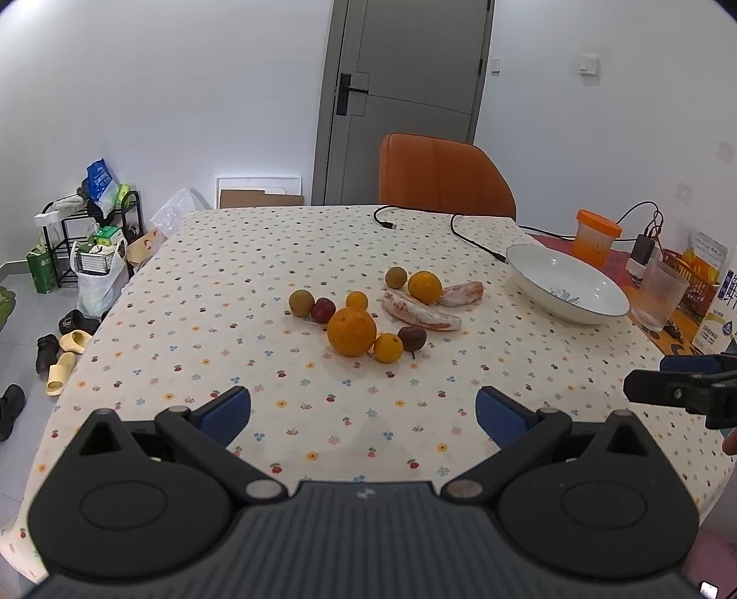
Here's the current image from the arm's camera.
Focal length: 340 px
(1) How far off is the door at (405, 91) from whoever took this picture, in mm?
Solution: 1561 mm
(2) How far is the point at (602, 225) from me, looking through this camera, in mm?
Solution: 531 mm
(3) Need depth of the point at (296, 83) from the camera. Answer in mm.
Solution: 1451 mm
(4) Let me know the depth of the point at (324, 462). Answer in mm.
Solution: 206 mm
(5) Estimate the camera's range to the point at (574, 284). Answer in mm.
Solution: 483 mm
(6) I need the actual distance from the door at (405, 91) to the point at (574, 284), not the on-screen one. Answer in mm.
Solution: 1555 mm
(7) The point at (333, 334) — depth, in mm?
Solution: 286 mm
